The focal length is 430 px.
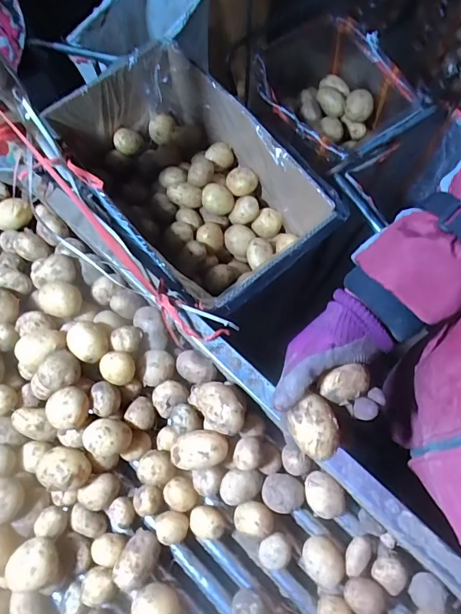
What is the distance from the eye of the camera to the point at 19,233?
22.38 inches

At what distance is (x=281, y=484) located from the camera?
456 millimetres

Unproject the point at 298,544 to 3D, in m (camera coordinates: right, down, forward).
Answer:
(0.075, 0.261, 0.470)

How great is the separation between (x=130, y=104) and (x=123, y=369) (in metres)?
0.481

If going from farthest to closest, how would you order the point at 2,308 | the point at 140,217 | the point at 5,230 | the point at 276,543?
the point at 140,217
the point at 5,230
the point at 2,308
the point at 276,543

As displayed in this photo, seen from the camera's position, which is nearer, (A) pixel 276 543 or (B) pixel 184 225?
(A) pixel 276 543

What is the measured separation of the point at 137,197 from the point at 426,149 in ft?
1.863

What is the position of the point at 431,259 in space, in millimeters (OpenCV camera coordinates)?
(169, -40, 360)

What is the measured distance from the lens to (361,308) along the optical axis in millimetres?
384

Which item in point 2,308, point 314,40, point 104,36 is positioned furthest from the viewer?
point 104,36

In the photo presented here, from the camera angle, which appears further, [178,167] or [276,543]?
[178,167]

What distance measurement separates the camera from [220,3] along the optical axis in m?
0.864

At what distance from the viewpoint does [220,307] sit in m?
0.548

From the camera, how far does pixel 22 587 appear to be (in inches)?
16.71

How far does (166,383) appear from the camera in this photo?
500 millimetres

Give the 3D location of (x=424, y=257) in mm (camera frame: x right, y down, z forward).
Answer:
(164, -42, 362)

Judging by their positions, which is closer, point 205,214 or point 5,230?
point 5,230

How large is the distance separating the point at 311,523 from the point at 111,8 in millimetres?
993

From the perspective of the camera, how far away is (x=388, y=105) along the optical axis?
79.8cm

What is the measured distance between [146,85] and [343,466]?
646 mm

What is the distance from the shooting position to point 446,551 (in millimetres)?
417

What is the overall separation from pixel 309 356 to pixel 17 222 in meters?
0.452

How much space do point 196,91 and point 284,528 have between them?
648 millimetres
